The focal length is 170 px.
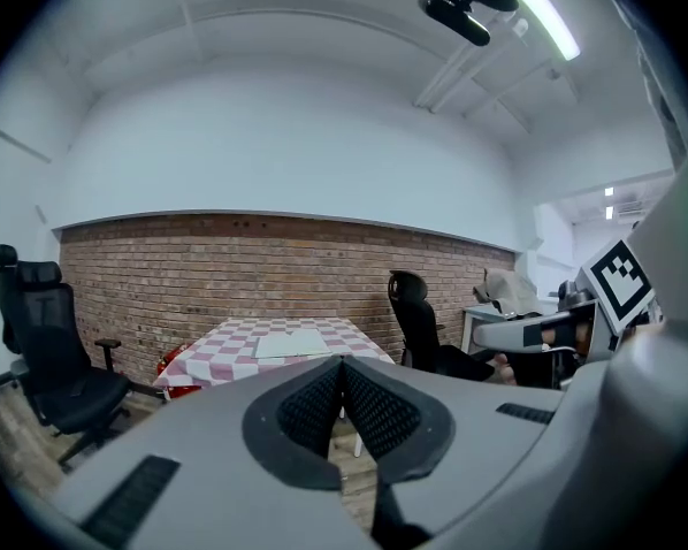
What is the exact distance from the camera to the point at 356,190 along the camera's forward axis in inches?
43.04

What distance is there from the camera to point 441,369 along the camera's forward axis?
2.758 ft

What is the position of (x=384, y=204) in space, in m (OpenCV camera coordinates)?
(0.288, -0.497, 1.153)

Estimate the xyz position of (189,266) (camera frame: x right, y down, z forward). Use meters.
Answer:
(-1.028, -0.053, 0.925)

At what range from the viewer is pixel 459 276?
1544 mm

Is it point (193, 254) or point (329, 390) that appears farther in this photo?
point (193, 254)

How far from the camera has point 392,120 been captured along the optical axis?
1170 mm

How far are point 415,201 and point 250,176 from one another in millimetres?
1180

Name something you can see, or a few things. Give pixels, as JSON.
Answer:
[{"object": "black office chair", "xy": [54, 356]}]

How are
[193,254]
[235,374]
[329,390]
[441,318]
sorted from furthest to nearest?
[441,318] → [193,254] → [235,374] → [329,390]

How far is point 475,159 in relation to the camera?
146.6cm

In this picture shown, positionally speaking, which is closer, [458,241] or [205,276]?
[205,276]

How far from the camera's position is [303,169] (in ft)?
3.262

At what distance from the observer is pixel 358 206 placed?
1100 millimetres

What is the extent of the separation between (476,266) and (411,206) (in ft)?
3.622

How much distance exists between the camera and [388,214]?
45.75 inches

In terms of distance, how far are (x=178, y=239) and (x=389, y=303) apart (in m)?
1.596

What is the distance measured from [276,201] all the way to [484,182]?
2.141 m
